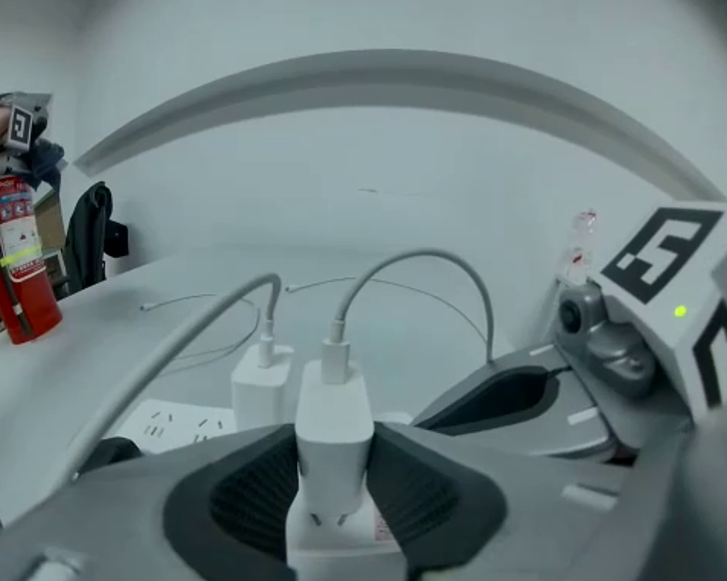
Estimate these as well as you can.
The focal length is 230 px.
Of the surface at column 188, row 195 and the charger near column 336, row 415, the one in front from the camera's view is the charger near column 336, row 415.
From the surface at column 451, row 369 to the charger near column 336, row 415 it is 20.8 centimetres.
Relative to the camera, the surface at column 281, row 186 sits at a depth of 95.6 centimetres.
